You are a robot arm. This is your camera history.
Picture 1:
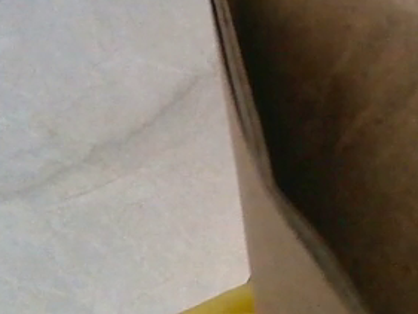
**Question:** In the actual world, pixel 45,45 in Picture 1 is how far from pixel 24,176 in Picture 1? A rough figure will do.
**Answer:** 6 cm

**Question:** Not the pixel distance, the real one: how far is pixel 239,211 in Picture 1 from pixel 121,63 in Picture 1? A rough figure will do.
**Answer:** 10 cm

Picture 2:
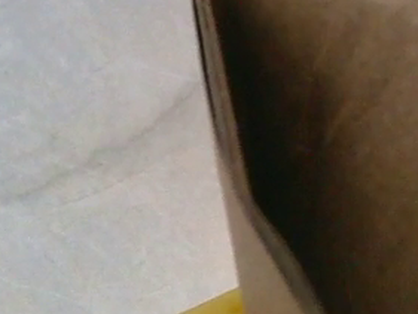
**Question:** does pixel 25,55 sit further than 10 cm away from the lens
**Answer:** Yes

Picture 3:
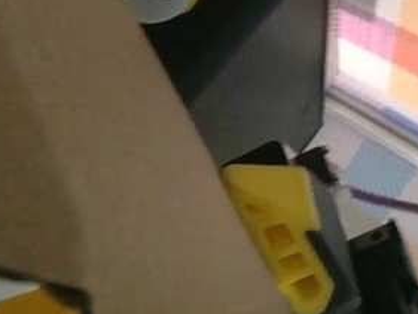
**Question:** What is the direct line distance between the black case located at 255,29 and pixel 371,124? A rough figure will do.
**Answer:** 54 cm

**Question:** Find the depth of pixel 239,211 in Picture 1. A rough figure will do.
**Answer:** 31 cm

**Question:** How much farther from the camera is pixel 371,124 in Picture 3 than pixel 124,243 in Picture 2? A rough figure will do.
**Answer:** 55 cm

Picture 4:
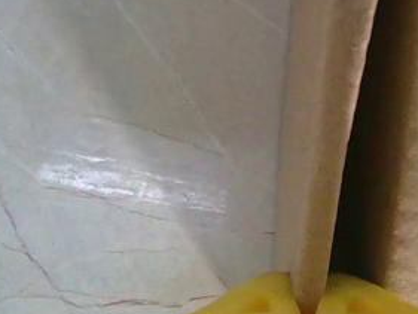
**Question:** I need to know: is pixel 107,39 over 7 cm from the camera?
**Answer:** Yes

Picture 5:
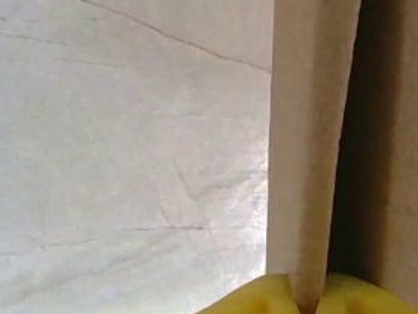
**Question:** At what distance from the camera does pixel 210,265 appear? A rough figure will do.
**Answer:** 22 cm

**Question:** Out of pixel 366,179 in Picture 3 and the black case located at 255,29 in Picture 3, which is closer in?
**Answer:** The black case located at 255,29 in Picture 3

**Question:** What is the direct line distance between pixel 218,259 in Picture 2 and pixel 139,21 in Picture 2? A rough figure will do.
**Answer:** 13 cm

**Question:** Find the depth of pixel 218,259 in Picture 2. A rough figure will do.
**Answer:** 31 cm

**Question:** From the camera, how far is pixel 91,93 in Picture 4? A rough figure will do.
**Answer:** 11 cm

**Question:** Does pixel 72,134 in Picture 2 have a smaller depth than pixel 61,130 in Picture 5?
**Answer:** No

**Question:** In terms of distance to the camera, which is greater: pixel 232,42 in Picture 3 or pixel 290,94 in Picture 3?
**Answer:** Pixel 290,94 in Picture 3

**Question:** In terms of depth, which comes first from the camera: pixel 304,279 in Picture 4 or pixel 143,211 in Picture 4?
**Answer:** Pixel 304,279 in Picture 4

